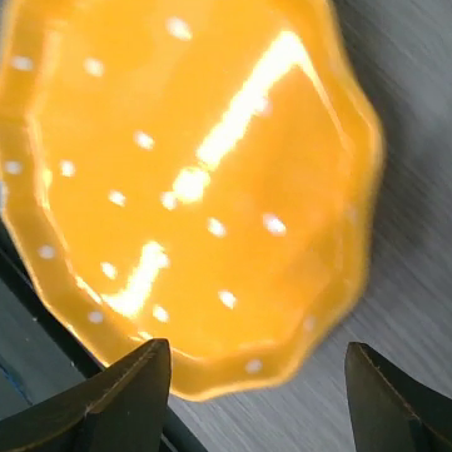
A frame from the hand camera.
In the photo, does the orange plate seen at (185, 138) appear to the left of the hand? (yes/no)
Yes
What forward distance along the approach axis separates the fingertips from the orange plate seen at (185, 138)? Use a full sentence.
The orange plate seen at (185, 138) lies ahead of the gripper tips, along the gripper axis, by 9.5 cm.
